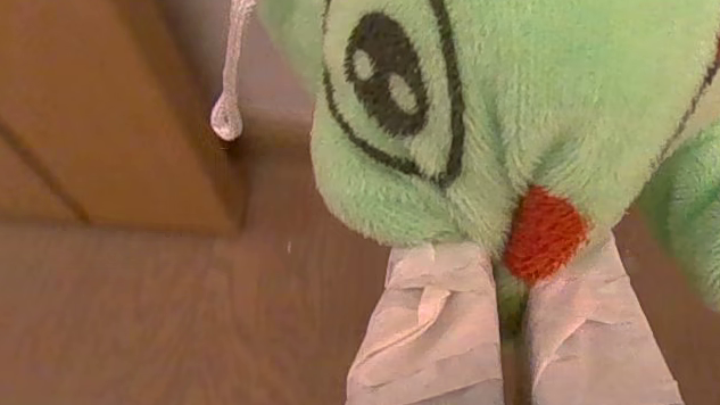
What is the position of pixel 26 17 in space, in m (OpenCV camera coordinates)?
(-0.206, -0.115, 0.478)

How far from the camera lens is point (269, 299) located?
0.739 meters

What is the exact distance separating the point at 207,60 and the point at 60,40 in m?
0.195

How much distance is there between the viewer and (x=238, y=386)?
0.705m

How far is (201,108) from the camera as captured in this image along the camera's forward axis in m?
0.616

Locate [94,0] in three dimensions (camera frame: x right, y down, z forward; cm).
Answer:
(-15.6, -12.0, 45.4)

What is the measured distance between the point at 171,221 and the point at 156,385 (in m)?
0.157

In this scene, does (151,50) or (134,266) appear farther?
(134,266)

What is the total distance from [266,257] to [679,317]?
41.3 cm

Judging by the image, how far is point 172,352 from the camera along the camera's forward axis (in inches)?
28.52

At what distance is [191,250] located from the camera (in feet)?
2.522

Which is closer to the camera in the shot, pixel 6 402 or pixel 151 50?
pixel 151 50

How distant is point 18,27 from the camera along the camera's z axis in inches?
19.25

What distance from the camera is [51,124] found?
598 millimetres

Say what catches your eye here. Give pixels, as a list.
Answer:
- green toy (535, 10)

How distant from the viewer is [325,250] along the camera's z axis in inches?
29.81

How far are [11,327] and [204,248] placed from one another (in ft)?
0.644

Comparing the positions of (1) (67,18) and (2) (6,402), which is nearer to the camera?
(1) (67,18)
